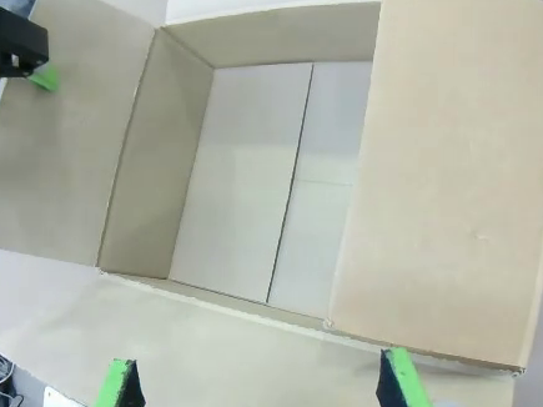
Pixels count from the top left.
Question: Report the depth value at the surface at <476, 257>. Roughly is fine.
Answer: 23 cm

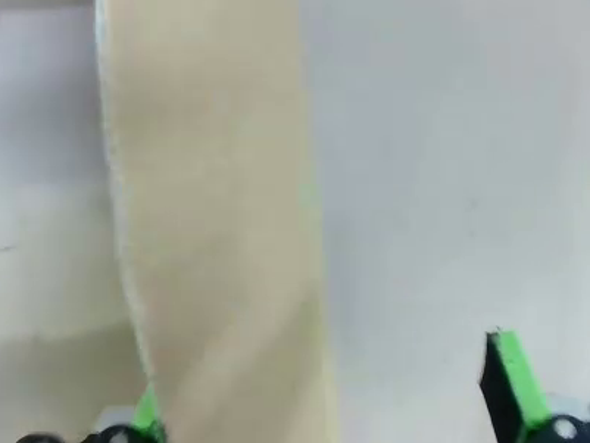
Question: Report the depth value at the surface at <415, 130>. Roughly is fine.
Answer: 37 cm

